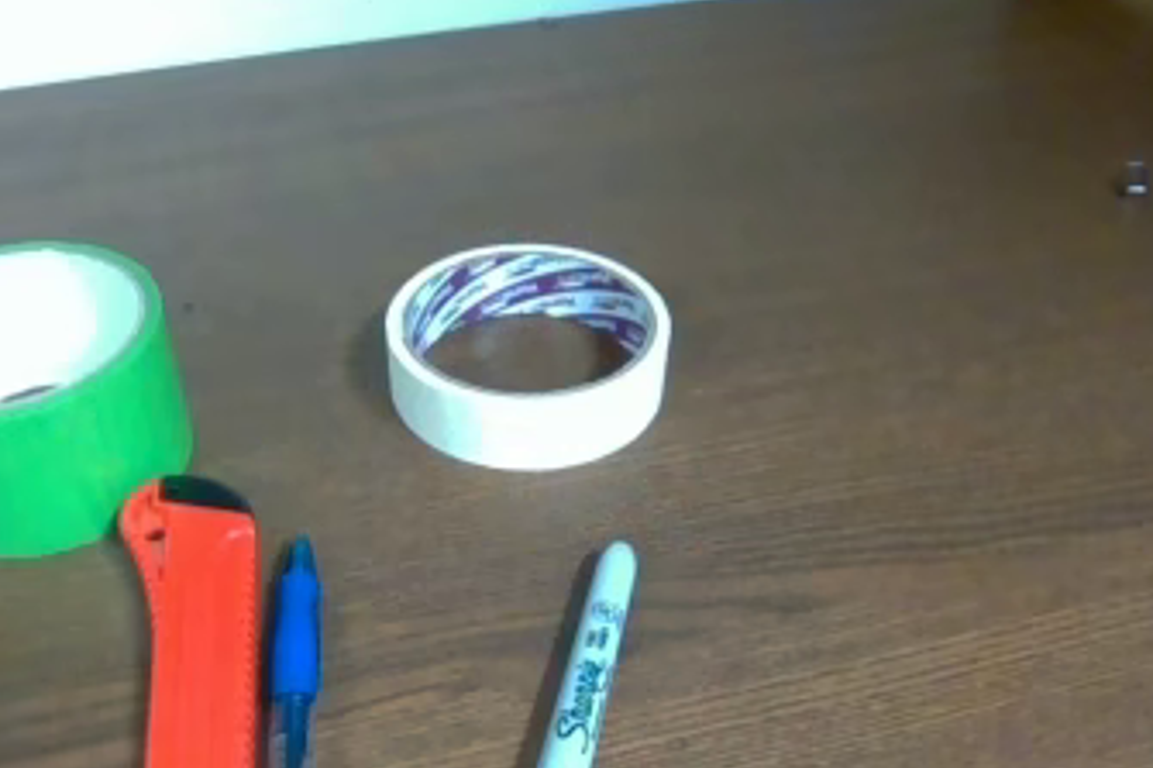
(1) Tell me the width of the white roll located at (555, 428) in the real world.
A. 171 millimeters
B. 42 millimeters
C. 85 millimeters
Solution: C. 85 millimeters
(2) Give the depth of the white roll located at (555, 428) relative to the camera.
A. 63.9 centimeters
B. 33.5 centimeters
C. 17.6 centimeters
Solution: B. 33.5 centimeters
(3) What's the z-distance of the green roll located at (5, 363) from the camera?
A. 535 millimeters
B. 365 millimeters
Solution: B. 365 millimeters
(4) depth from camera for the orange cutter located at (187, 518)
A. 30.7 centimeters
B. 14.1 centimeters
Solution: A. 30.7 centimeters
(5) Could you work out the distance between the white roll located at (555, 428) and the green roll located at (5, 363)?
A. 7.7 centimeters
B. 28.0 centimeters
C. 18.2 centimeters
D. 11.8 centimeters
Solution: C. 18.2 centimeters
